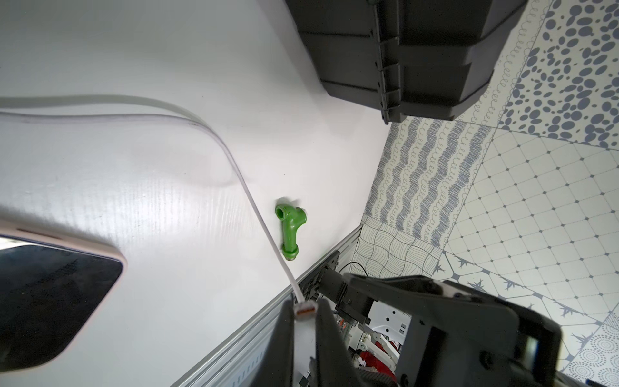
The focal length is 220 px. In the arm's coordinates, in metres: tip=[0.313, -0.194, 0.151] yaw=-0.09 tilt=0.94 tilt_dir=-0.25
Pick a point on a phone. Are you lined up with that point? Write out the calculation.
Phone: pixel (59, 272)
Going straight down, the gripper lands at: (157, 194)
Gap right in the picture ≈ -0.063 m
Gap up in the picture ≈ -0.015 m
Picture right, in the arm's axes = (cos(yaw), sin(yaw)) = (cos(-0.09), sin(-0.09)) = (0.996, -0.090)
Picture up, in the arm's axes = (-sin(yaw), cos(yaw)) = (0.090, 0.996)
Move = gap right × picture right + gap up × picture up = -0.063 × (0.996, -0.090) + (-0.015) × (0.090, 0.996) = (-0.064, -0.009) m
Target = tip + move = (0.313, -0.194) + (-0.064, -0.009) = (0.249, -0.203) m
Distance to move = √((-0.064)² + (-0.009)²) = 0.065 m
Lined up (within 0.02 m)? 0.065 ≥ 0.02, so no
